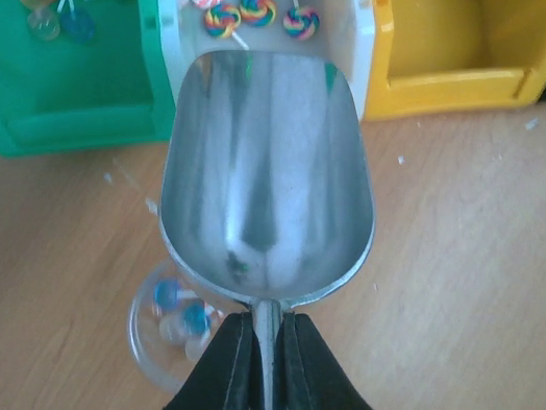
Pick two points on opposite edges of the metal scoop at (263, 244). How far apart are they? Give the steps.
True size ≈ 5.4 cm
Edge pixels: (168, 244), (370, 244)
Size in pixels = 370 - 168 = 202 px
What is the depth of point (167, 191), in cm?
11.7
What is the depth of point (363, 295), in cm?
29.5
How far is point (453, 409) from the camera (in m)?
0.29
